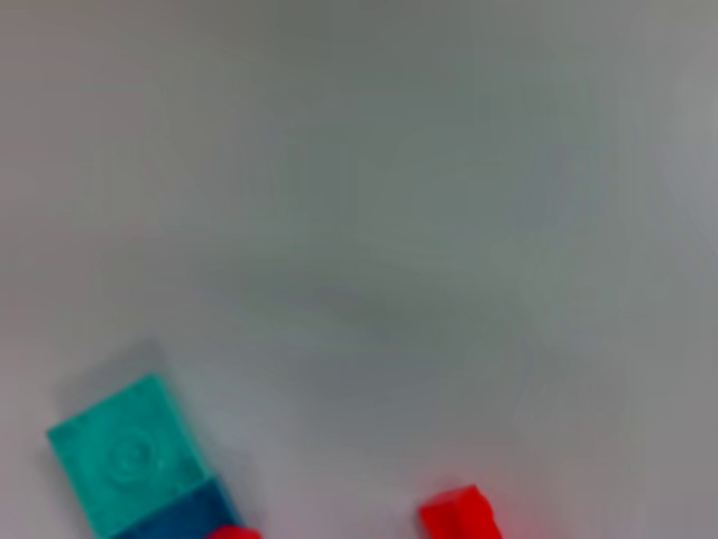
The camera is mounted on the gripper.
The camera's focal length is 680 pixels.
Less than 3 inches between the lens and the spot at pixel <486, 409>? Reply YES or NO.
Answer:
NO.
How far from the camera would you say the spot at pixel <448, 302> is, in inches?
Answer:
Roughly 8.0 inches.
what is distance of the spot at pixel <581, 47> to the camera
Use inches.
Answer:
Roughly 8.6 inches.
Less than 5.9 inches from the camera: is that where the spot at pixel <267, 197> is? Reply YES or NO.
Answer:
NO.
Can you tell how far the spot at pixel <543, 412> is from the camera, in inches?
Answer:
Roughly 7.8 inches.
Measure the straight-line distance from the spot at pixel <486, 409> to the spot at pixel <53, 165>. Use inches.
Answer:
Roughly 5.8 inches.
